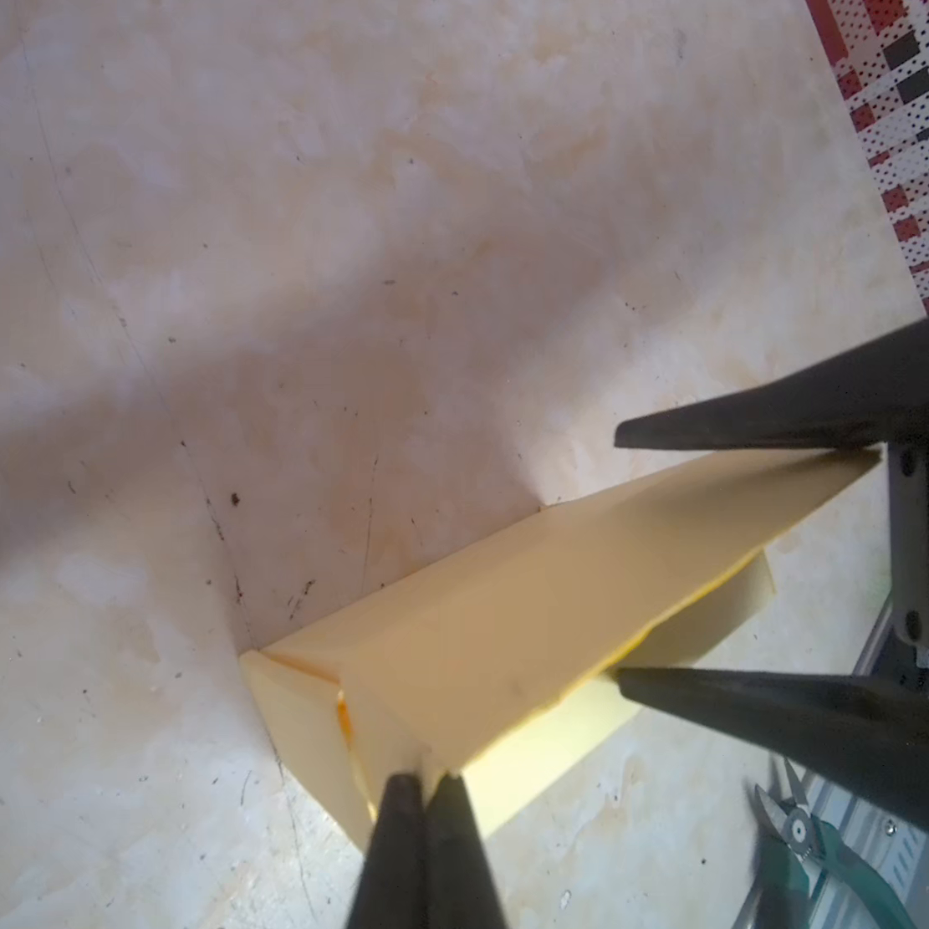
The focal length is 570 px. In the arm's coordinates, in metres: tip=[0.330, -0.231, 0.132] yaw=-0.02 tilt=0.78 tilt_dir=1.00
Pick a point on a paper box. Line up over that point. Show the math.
Paper box: pixel (358, 727)
Going straight down, the gripper lands at: (349, 763)
Offset right in the image ≈ 0.002 m
Offset up in the image ≈ 0.007 m
Image right, in the arm's axes = (cos(yaw), sin(yaw)) = (cos(-0.02), sin(-0.02)) = (1.000, -0.020)
Image up, in the arm's axes = (-sin(yaw), cos(yaw)) = (0.020, 1.000)
Move = offset right × image right + offset up × image up = 0.002 × (1.000, -0.020) + 0.007 × (0.020, 1.000) = (0.002, 0.007) m
Target = tip + move = (0.330, -0.231) + (0.002, 0.007) = (0.332, -0.224) m
Distance to move = √(0.002² + 0.007²) = 0.007 m
Lined up to begin with (within 0.02 m)? 0.007 < 0.02, so yes
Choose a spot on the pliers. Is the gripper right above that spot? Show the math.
Pliers: pixel (809, 841)
Going straight down, the gripper lands at: (349, 763)
Offset right in the image ≈ 0.314 m
Offset up in the image ≈ -0.099 m
Image right, in the arm's axes = (cos(yaw), sin(yaw)) = (cos(-0.02), sin(-0.02)) = (1.000, -0.020)
Image up, in the arm's axes = (-sin(yaw), cos(yaw)) = (0.020, 1.000)
Move = offset right × image right + offset up × image up = 0.314 × (1.000, -0.020) + (-0.099) × (0.020, 1.000) = (0.312, -0.105) m
Target = tip + move = (0.330, -0.231) + (0.312, -0.105) = (0.642, -0.336) m
Distance to move = √(0.312² + (-0.105)²) = 0.329 m
Lined up (within 0.02 m)? 0.329 ≥ 0.02, so no
